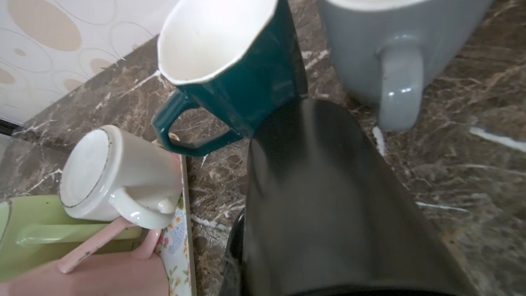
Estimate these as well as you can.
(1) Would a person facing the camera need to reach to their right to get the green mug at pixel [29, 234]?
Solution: Yes.
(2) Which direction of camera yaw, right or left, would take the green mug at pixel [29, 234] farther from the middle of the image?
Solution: Right.
